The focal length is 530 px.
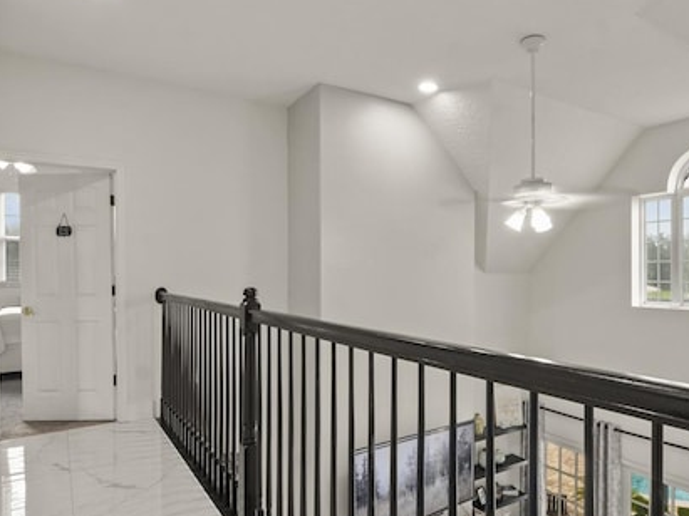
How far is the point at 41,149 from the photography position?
3996 mm

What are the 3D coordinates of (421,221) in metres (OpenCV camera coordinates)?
(0.75, -0.34, 5.07)

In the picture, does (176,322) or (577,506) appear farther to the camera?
(577,506)

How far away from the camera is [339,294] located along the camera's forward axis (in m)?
4.56

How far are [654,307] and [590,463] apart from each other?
5328 millimetres

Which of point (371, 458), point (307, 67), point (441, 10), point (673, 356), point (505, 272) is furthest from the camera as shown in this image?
point (505, 272)

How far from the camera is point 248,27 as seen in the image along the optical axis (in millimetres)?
3593

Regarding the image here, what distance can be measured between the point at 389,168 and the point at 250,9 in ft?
6.40

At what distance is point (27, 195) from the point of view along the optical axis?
420 centimetres

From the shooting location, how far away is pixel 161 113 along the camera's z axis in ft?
14.7

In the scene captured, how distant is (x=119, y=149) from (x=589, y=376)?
423 cm

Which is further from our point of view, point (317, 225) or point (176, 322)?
point (317, 225)

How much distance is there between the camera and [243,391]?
2083 millimetres

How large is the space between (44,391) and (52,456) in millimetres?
1179

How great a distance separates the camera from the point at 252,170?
483cm

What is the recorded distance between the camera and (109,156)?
4240 millimetres

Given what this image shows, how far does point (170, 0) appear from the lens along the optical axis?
3.30 meters

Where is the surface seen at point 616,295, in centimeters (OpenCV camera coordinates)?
(299, 42, 559)

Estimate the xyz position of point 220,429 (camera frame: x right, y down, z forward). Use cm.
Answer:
(-55, 77, 240)

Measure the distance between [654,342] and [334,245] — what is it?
3507 millimetres

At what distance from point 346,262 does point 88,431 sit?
2259 millimetres

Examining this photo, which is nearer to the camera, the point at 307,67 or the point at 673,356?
the point at 307,67

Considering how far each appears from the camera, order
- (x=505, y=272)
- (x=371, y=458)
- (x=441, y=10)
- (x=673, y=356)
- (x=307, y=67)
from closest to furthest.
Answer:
(x=371, y=458)
(x=441, y=10)
(x=307, y=67)
(x=673, y=356)
(x=505, y=272)
